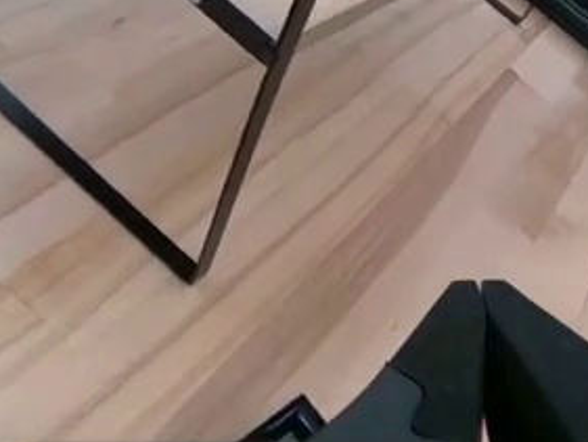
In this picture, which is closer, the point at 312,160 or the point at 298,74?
the point at 312,160

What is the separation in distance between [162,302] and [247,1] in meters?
0.151

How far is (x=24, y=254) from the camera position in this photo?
0.316 m

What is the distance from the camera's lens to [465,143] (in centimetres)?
45.7

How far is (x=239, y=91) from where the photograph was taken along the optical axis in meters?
0.414

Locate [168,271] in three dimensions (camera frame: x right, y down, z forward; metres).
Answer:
(-0.056, 0.023, 0.332)

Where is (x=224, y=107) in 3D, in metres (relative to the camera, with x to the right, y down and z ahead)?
(-0.038, -0.065, 0.402)

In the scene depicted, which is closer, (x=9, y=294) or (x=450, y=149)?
(x=9, y=294)

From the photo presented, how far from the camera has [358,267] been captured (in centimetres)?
36.8

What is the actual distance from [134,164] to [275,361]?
0.404ft

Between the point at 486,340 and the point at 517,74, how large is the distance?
1.619ft

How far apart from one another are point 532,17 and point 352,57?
8.95 inches

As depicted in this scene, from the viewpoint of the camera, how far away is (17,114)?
0.356 meters

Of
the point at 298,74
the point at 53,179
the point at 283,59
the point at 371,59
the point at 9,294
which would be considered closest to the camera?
the point at 283,59

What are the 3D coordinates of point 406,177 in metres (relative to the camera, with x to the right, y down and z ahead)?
(0.071, -0.028, 0.419)

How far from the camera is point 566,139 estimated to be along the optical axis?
1.642ft

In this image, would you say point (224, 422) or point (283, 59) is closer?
point (283, 59)

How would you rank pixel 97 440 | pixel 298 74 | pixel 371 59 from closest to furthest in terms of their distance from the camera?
pixel 97 440
pixel 298 74
pixel 371 59

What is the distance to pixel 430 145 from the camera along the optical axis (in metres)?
0.444

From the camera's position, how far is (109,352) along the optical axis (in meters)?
0.302

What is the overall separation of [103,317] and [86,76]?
14.1cm

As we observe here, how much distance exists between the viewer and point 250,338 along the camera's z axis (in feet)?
1.068
